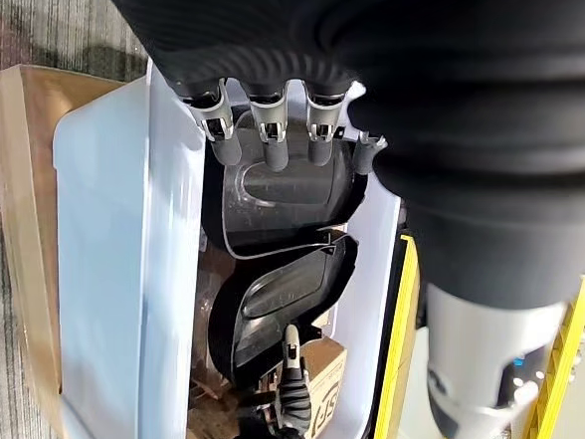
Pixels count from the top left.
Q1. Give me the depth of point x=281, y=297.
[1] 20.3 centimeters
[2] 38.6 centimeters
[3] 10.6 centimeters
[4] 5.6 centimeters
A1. [2] 38.6 centimeters

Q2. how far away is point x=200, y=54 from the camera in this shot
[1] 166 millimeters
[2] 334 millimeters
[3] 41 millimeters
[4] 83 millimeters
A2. [4] 83 millimeters

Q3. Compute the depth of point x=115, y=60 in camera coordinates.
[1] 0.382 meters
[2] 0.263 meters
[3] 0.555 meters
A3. [3] 0.555 meters

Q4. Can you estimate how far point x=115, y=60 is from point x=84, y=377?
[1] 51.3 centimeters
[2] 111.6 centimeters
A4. [1] 51.3 centimeters

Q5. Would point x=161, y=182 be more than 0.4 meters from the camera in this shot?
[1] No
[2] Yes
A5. [1] No

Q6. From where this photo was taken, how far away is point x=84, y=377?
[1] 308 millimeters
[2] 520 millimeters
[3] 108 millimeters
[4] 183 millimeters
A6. [1] 308 millimeters

